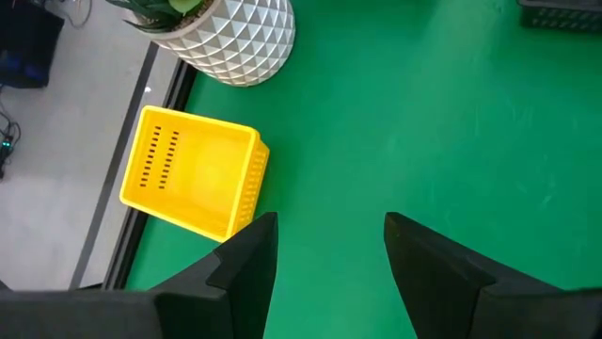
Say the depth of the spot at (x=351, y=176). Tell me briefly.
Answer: Approximately 319 mm.
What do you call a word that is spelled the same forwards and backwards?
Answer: A word that reads the same in both directions is called a palindrome.
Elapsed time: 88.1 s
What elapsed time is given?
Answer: 88.1 s
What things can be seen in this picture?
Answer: There is a yellow plastic basket, a white textured pot with a green plant, part of a black container, dark gripper fingers, a green surface, and some dark items and cables off to the side.
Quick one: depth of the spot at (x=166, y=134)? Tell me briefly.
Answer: Its depth is about 372 mm.
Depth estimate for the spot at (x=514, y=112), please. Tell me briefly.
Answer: 271 mm from the camera.
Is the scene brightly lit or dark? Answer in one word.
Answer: Bright
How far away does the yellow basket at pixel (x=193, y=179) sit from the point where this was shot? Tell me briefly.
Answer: 378 mm, roughly.
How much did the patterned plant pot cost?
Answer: The photo can't show what the pot cost.
